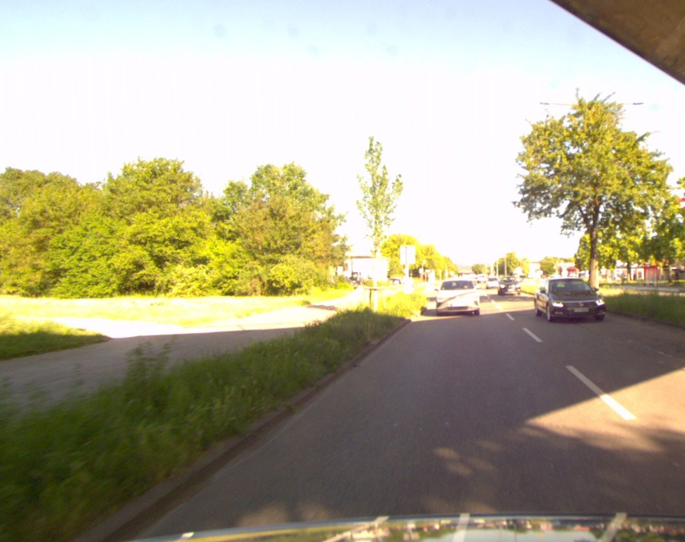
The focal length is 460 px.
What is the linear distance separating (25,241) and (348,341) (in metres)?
40.5

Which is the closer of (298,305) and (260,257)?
(298,305)

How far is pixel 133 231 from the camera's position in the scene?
1528 inches

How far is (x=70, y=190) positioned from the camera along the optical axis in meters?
46.6

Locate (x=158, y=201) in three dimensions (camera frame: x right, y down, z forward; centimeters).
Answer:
(-1413, -568, 4382)

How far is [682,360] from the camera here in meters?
7.10

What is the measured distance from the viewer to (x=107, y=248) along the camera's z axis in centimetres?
4092

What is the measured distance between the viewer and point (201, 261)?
3908 cm

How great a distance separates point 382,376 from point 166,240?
32.2 meters

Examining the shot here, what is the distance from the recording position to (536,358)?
335 inches

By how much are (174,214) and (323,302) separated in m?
20.6

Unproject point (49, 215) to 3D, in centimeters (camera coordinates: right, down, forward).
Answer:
(-2084, -411, 4216)

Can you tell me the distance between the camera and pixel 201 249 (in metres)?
38.3

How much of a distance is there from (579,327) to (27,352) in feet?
42.8

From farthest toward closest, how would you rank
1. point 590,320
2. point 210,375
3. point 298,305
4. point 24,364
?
point 298,305
point 590,320
point 24,364
point 210,375

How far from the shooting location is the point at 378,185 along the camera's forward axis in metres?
17.7

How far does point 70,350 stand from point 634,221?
24.1 meters

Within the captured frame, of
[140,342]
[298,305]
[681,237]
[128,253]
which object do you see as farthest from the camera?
[681,237]

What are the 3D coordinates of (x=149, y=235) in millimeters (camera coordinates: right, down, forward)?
(-12737, -2460, 37680)

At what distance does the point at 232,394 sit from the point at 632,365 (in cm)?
638

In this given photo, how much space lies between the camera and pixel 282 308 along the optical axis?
2318 cm

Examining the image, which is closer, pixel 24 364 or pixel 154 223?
pixel 24 364

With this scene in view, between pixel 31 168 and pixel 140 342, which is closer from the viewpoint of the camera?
pixel 140 342
